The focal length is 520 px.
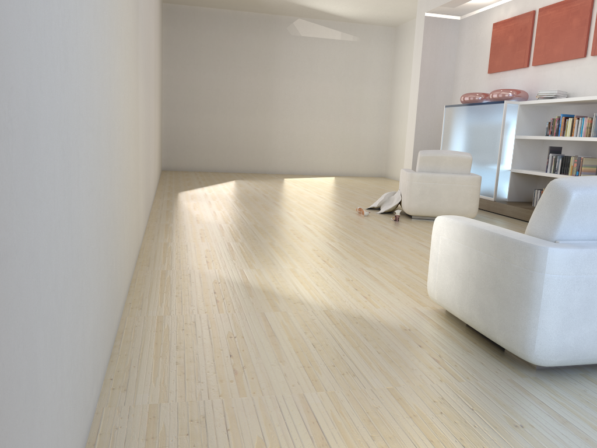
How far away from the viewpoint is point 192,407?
182 centimetres

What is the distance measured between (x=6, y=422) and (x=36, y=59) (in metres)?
0.64

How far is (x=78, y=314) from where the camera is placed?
56.5 inches

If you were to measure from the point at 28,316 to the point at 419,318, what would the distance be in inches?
89.2

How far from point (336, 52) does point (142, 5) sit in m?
8.55

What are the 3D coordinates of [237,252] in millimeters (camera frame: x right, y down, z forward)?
(-490, 232, 4160)

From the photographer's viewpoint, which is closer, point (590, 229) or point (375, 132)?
point (590, 229)

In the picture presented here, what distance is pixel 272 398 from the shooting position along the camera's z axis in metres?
1.91

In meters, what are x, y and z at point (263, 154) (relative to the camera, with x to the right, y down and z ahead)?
(-0.82, -1.63, 12.16)

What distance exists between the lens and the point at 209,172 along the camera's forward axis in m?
11.8

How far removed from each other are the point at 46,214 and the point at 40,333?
0.24 m

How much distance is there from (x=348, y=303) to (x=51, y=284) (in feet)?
6.97

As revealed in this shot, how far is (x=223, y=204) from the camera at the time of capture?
683 cm

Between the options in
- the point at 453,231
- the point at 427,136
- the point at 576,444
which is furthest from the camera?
the point at 427,136

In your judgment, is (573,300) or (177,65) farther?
(177,65)

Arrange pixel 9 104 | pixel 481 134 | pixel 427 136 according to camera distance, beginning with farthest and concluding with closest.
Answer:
pixel 427 136 > pixel 481 134 > pixel 9 104

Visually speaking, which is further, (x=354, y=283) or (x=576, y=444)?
(x=354, y=283)

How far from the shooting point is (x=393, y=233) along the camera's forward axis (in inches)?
212

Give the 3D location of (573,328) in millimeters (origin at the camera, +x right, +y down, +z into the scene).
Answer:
(1132, 429, 2129)

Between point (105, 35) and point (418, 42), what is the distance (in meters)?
8.61

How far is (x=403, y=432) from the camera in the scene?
1731 mm

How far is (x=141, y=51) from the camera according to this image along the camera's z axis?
4141 mm

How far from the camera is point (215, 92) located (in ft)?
38.2
